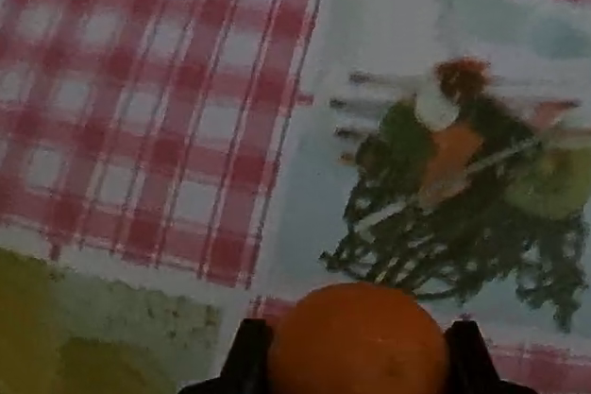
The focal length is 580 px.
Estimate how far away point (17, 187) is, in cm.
16.8
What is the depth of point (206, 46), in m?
0.188
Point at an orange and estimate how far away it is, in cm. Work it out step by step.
Location: (360, 354)
Edge pixels: (268, 373), (447, 373)
Span in pixels = 447 − 268 = 179 px
Actual span ≈ 3.2 cm
Distance = focal length × actual span / span in pixels = 580 × 3.2 / 179 = 10.4 cm
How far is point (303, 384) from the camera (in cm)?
9.6
